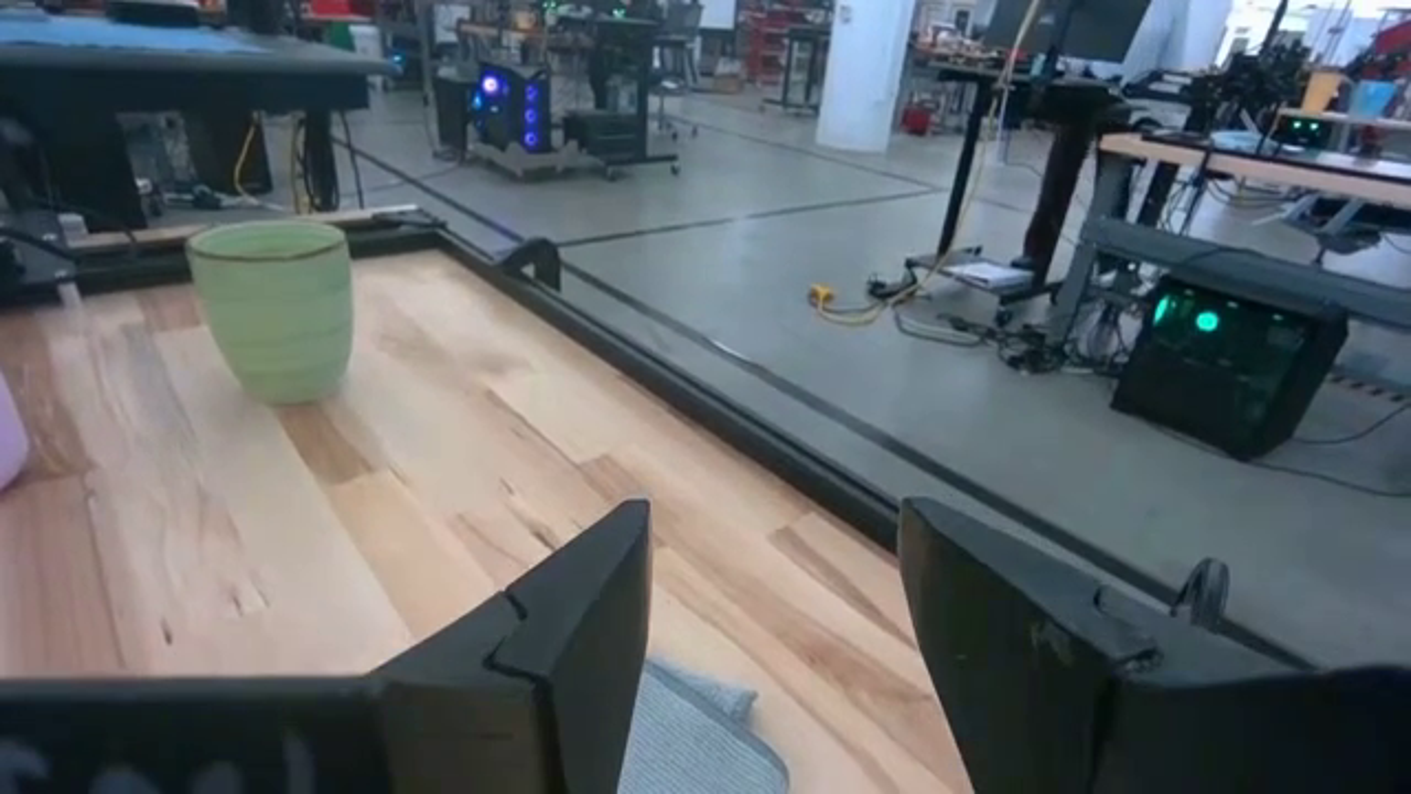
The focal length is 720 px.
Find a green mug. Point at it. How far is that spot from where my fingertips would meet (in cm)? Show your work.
Where the fingertips would meet: at (777, 521), depth ~ 10.9 cm
Green mug: at (272, 265), depth ~ 41.7 cm
Ahead = object depth - fingertip depth = 41.7 - 10.9 = 30.8 cm
Right of the fingertips ~ -26.7 cm
Down from the fingertips ~ -9.7 cm
Total distance = sqrt(ahead**2 + right**2 + down**2) = sqrt(30.8**2 + (-26.7)**2 + (-9.7)**2) = 41.9 cm
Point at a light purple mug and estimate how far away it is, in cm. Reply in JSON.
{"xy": [12, 428], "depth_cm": 37.0}
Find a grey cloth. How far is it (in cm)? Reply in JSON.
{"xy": [697, 753], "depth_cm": 26.0}
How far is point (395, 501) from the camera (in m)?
0.40
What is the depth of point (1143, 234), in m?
2.39
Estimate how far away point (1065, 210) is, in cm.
302.4
